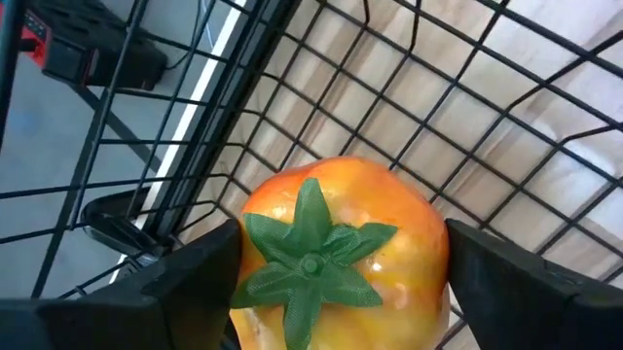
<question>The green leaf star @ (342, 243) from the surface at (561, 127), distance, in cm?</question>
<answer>13.0 cm</answer>
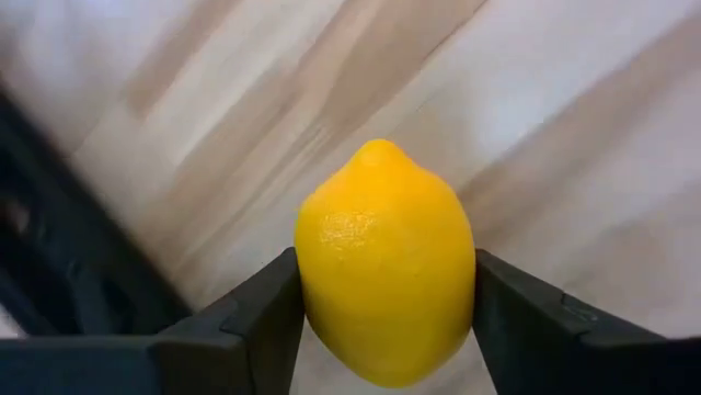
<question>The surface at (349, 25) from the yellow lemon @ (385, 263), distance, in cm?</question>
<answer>9.6 cm</answer>
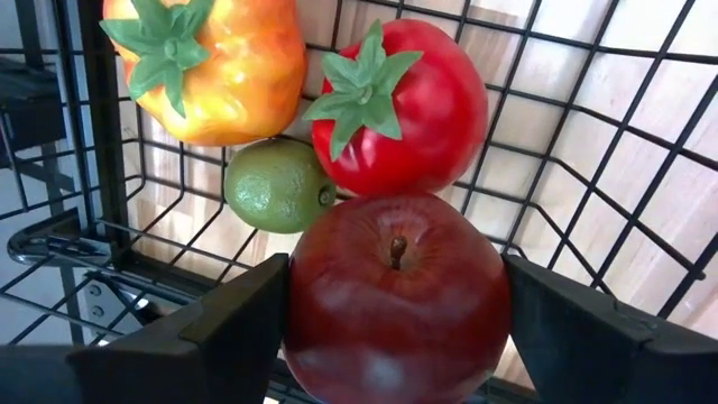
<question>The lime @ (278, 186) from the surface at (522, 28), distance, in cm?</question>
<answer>12.8 cm</answer>
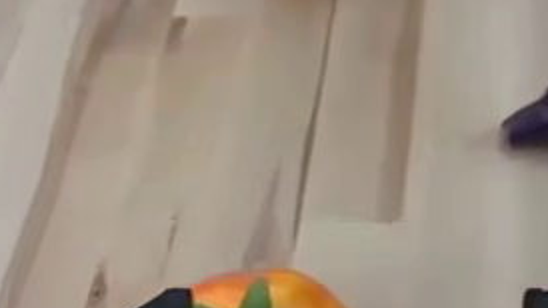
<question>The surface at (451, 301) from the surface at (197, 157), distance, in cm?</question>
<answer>13.3 cm</answer>
